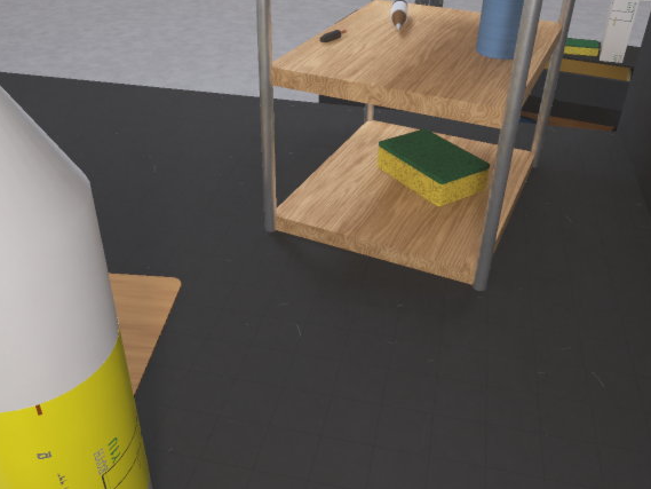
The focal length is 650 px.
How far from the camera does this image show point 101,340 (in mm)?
296

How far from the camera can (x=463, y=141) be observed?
0.83 meters

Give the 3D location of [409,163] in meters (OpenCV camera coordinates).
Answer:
(0.091, -0.089, 0.712)

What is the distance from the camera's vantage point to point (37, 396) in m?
0.28

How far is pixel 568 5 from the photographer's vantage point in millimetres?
703

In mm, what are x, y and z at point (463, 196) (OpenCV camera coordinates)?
(150, -52, 708)

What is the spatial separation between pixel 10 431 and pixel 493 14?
1.700 ft

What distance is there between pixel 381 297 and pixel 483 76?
216 millimetres

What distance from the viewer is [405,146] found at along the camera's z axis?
0.74 meters

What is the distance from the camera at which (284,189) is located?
0.76 meters

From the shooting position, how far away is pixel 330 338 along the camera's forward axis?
0.55m

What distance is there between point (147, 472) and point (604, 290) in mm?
441

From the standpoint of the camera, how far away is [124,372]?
327 mm

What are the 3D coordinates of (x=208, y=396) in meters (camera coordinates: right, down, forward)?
(-0.088, 0.115, 0.493)

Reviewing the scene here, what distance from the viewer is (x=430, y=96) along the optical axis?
0.54 meters
